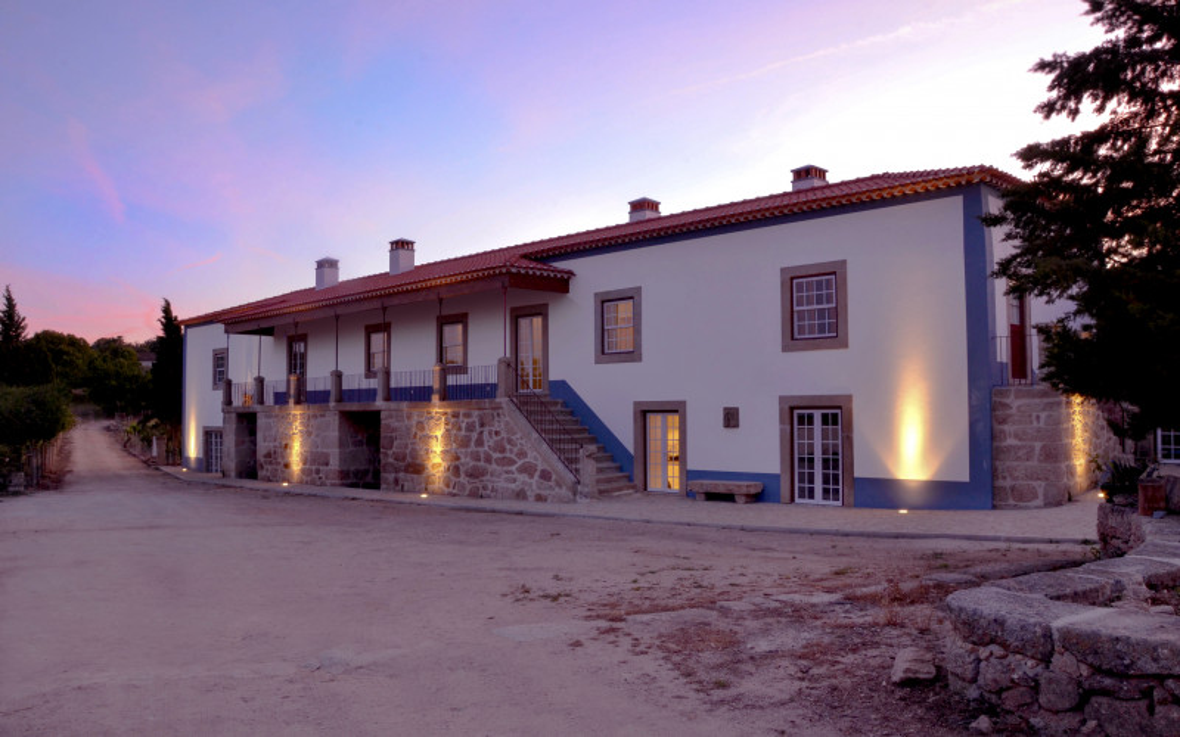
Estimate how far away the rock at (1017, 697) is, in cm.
415.6
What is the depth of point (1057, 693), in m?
3.955
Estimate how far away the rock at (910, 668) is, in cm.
485.2
